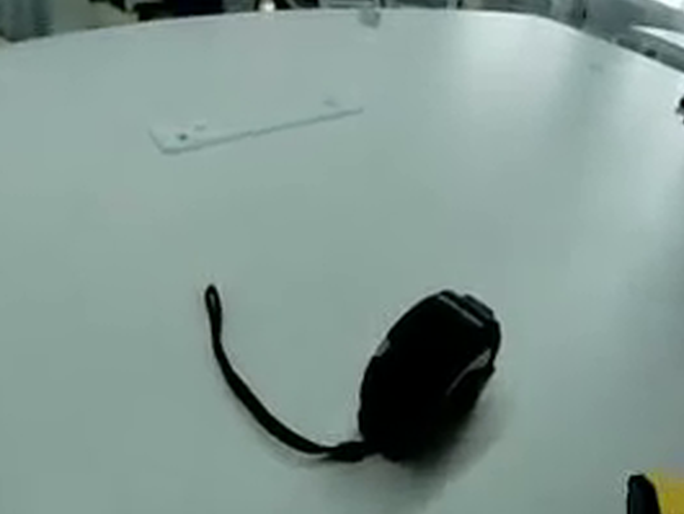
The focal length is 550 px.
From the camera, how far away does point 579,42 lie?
1.579 m

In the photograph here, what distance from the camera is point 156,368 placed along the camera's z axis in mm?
326

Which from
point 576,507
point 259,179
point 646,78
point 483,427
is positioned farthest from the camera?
point 646,78

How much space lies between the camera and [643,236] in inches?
21.82

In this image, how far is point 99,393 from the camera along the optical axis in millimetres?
301

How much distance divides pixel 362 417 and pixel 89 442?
6.07 inches

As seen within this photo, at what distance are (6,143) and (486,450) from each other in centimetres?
57.7

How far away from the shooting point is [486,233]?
0.512 metres

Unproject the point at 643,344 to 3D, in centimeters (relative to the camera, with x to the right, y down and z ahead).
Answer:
(24.9, 7.6, 40.2)

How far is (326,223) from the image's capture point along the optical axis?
0.487 meters

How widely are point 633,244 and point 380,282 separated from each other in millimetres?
305

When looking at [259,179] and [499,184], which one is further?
[499,184]

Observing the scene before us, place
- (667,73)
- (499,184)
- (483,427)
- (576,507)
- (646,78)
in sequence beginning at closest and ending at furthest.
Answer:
(576,507)
(483,427)
(499,184)
(646,78)
(667,73)

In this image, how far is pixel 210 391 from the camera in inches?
12.59

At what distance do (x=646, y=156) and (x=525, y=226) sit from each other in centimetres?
41.2

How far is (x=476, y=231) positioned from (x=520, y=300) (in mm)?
103

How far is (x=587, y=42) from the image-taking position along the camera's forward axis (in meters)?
1.602

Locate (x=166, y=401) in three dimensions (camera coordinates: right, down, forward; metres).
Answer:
(-0.103, 0.087, 0.307)

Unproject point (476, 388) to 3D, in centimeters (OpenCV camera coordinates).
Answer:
(7.8, 7.8, 30.9)

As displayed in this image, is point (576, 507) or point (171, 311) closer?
point (576, 507)

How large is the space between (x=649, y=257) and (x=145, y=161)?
54.1 cm

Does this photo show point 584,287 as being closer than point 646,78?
Yes

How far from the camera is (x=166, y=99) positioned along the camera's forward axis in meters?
0.690
